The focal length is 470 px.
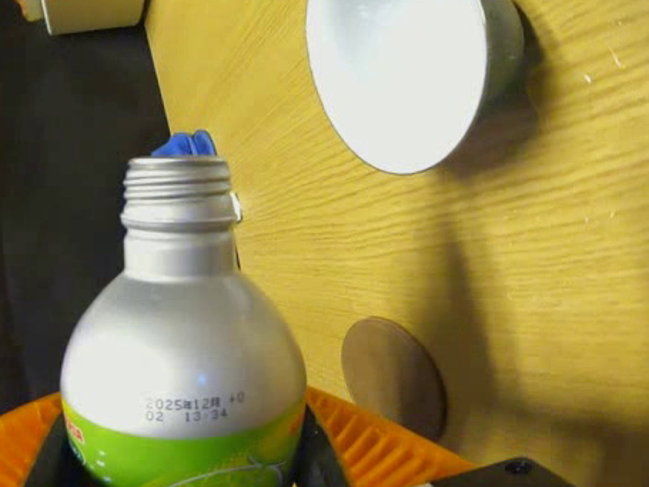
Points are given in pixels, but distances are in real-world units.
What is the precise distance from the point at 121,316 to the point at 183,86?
453 mm

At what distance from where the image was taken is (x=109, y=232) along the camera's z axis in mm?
490

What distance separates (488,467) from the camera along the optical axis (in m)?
0.088

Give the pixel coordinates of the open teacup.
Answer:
[407, 43]

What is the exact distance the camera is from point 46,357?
16.16 inches

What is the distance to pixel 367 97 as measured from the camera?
0.133 m

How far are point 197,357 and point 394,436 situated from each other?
0.063m

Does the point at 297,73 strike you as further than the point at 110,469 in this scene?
Yes

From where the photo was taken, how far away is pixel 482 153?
0.499 feet

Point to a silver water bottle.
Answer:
(183, 389)

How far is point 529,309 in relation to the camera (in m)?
0.148

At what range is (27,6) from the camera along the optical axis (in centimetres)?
45.0

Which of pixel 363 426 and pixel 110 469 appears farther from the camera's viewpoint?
pixel 363 426

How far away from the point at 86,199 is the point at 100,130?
0.113 metres

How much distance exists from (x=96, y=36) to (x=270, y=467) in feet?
2.196

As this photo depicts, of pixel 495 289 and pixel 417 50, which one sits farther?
pixel 495 289

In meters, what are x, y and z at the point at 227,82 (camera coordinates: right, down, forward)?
(-0.077, -0.154, 0.355)

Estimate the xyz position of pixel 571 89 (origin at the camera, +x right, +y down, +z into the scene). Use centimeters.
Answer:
(7.5, -4.4, 11.1)

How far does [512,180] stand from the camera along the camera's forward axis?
143 millimetres
